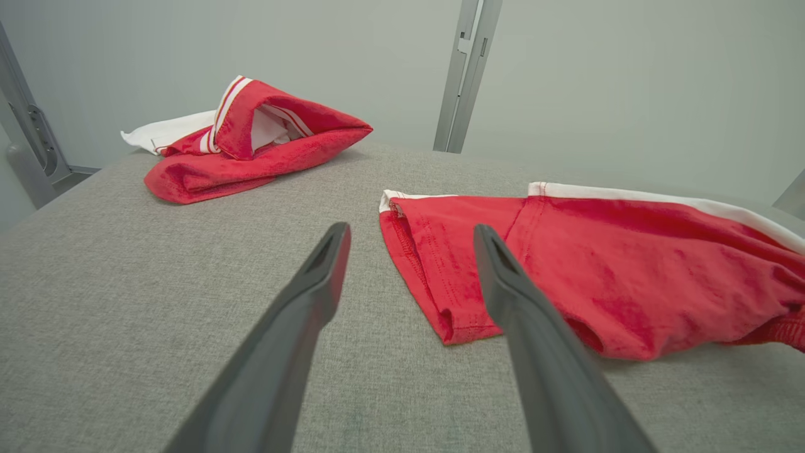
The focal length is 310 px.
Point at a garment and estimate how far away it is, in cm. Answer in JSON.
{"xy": [272, 134], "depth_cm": 34.1}
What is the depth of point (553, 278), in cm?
21.1
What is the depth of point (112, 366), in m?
0.157
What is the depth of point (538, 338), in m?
0.065
